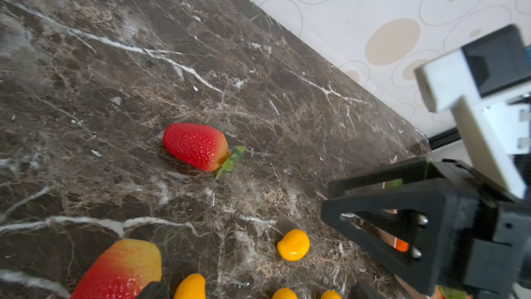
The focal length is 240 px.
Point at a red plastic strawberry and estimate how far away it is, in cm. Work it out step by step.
Pixel: (193, 142)
Edge pixels: (192, 165), (211, 127)
Span in pixels = sqrt((211 - 192)^2 + (165 - 127)^2) = 42 px
Physical span: about 3.8 cm
Depth = focal length * physical span / span in pixels = 240 * 3.8 / 42 = 21.7 cm
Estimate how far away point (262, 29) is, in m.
0.40
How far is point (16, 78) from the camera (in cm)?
17.5
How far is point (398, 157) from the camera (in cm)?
55.6
